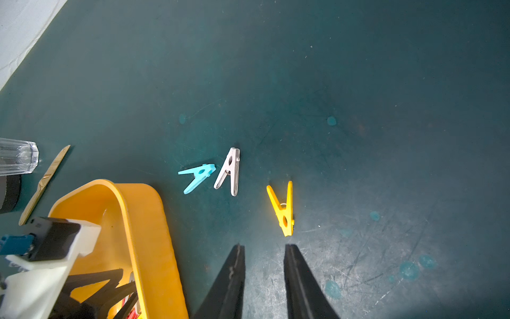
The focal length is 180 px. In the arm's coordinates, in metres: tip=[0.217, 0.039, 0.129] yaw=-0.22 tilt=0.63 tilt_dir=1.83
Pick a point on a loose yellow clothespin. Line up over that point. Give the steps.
Loose yellow clothespin: pixel (283, 211)
Where the gripper would land: (293, 214)
Offset right in the picture ≈ -0.012 m
Offset up in the picture ≈ 0.002 m
Picture right, in the arm's axes = (cos(yaw), sin(yaw)) = (cos(-0.22), sin(-0.22)) = (0.976, -0.218)
Picture up, in the arm's axes = (-sin(yaw), cos(yaw)) = (0.218, 0.976)
Move = offset right × picture right + offset up × picture up = -0.012 × (0.976, -0.218) + 0.002 × (0.218, 0.976) = (-0.011, 0.005) m
Target = tip + move = (0.217, 0.039) + (-0.011, 0.005) = (0.206, 0.044) m
Distance to move = √((-0.011)² + 0.005²) = 0.012 m
Lined up before the move (within 0.02 m)? 0.012 < 0.02, so yes
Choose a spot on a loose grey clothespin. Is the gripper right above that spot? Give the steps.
Loose grey clothespin: pixel (229, 172)
Where the gripper would land: (293, 214)
Offset right in the picture ≈ -0.085 m
Offset up in the picture ≈ 0.046 m
Picture right, in the arm's axes = (cos(yaw), sin(yaw)) = (cos(-0.22), sin(-0.22)) = (0.976, -0.218)
Picture up, in the arm's axes = (-sin(yaw), cos(yaw)) = (0.218, 0.976)
Move = offset right × picture right + offset up × picture up = -0.085 × (0.976, -0.218) + 0.046 × (0.218, 0.976) = (-0.073, 0.063) m
Target = tip + move = (0.217, 0.039) + (-0.073, 0.063) = (0.144, 0.102) m
Distance to move = √((-0.073)² + 0.063²) = 0.096 m
Lined up (within 0.02 m)? 0.096 ≥ 0.02, so no
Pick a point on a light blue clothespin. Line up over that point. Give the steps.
Light blue clothespin: pixel (197, 177)
Where the gripper would land: (293, 214)
Offset right in the picture ≈ -0.133 m
Offset up in the picture ≈ 0.039 m
Picture right, in the arm's axes = (cos(yaw), sin(yaw)) = (cos(-0.22), sin(-0.22)) = (0.976, -0.218)
Picture up, in the arm's axes = (-sin(yaw), cos(yaw)) = (0.218, 0.976)
Move = offset right × picture right + offset up × picture up = -0.133 × (0.976, -0.218) + 0.039 × (0.218, 0.976) = (-0.121, 0.067) m
Target = tip + move = (0.217, 0.039) + (-0.121, 0.067) = (0.096, 0.106) m
Distance to move = √((-0.121)² + 0.067²) = 0.138 m
Lined up before the move (within 0.02 m)? 0.138 ≥ 0.02, so no
